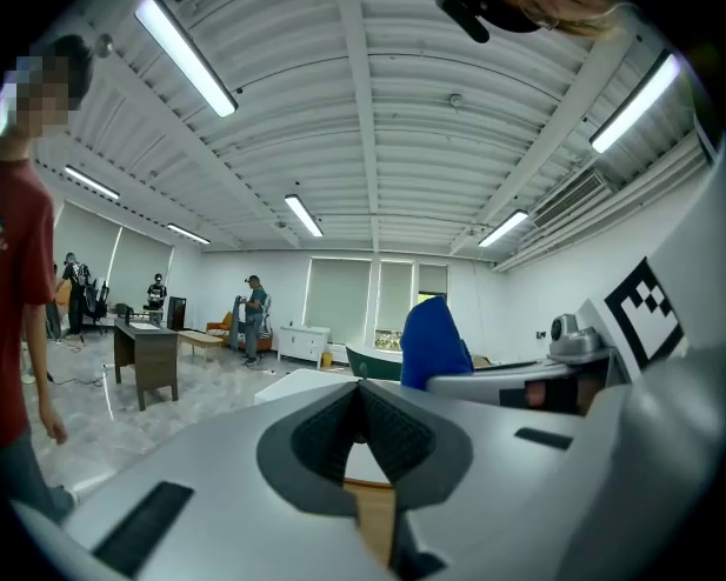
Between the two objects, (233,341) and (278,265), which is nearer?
(233,341)

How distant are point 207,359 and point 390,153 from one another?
428.4 centimetres

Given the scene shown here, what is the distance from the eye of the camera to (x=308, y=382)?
127.7 centimetres

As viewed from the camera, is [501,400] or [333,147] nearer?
[501,400]

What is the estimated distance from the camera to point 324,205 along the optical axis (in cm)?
272.6

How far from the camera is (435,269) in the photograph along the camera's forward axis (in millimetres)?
4096

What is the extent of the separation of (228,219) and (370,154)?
10.773 ft

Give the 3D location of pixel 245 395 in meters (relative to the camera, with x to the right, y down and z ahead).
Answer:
(-1.438, 1.296, 1.739)

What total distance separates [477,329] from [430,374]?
434.7 centimetres

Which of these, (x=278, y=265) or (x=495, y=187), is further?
(x=278, y=265)

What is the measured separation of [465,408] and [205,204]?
164.39 inches

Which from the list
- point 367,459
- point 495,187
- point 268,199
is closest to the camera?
point 367,459

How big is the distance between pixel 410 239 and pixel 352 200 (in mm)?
1698

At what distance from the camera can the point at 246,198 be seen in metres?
2.195

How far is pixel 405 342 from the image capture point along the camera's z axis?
0.472 ft

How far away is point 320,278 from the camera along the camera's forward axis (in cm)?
424.8

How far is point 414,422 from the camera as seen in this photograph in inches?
2.41

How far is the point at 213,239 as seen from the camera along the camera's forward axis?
3486 millimetres

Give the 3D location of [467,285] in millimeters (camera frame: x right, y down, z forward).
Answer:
(2425, -130, 3811)

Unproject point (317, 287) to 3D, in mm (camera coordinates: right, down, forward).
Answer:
(-1108, -73, 4212)

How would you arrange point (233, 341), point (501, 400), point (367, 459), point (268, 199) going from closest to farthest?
1. point (501, 400)
2. point (367, 459)
3. point (268, 199)
4. point (233, 341)

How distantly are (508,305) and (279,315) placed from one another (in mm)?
5482

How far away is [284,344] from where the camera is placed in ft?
11.391
